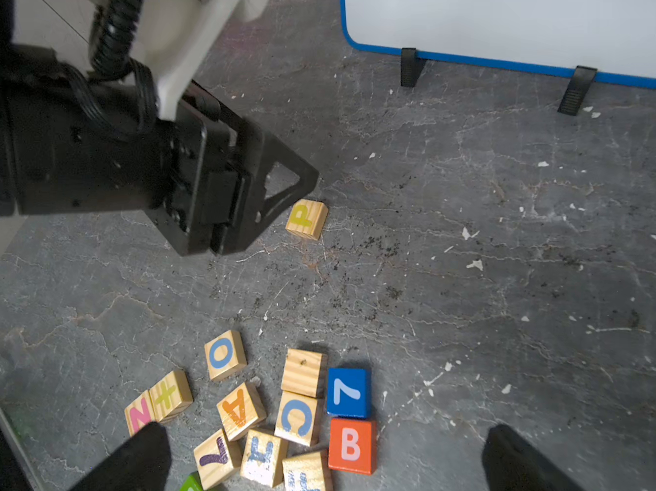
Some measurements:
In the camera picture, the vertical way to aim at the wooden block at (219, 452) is down.
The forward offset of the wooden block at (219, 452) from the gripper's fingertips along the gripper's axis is 9.9 cm.
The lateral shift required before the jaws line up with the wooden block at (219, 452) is 8.7 cm to the left.
